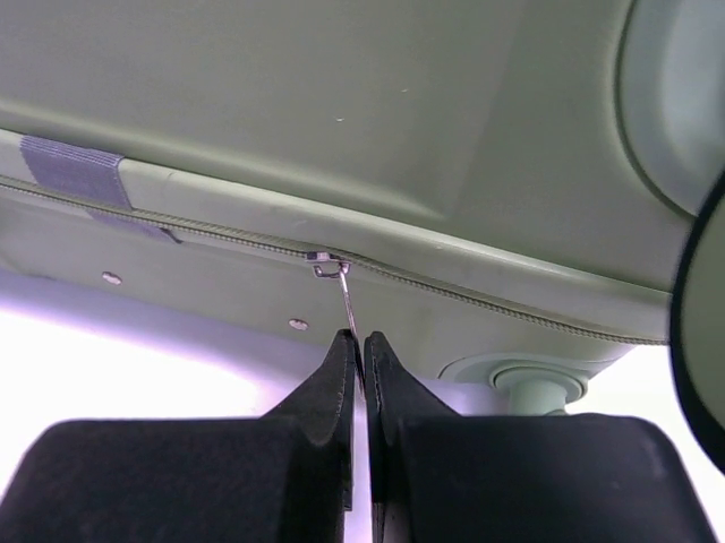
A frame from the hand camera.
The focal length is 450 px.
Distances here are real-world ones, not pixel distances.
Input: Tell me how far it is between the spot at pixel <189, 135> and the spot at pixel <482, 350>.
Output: 140 millimeters
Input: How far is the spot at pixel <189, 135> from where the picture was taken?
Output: 123 millimeters
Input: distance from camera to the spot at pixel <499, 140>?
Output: 102 millimeters
